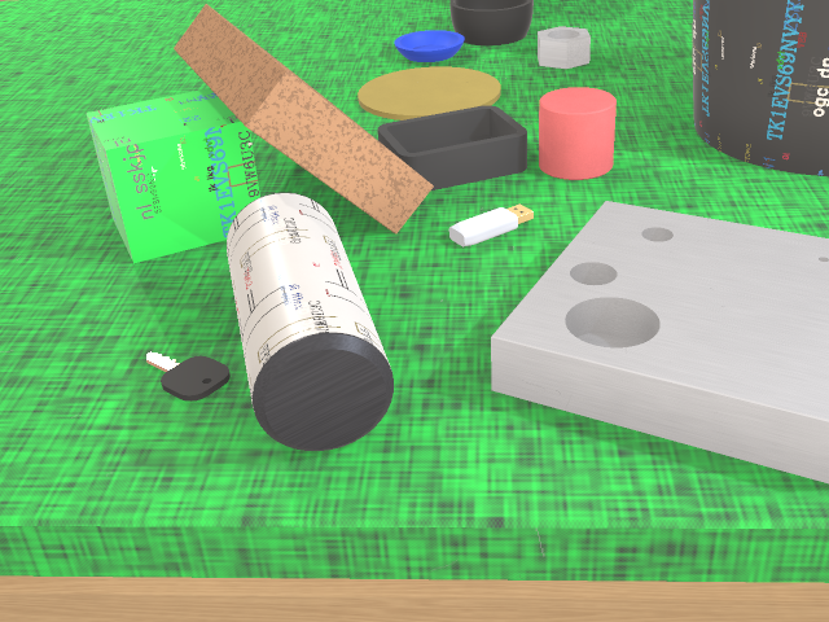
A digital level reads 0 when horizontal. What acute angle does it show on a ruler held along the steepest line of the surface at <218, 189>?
90 deg
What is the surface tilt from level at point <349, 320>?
31 deg
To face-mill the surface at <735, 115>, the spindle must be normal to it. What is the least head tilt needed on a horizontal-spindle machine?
6 deg
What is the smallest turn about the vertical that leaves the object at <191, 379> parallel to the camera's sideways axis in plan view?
38 deg
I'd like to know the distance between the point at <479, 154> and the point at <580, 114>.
6 cm
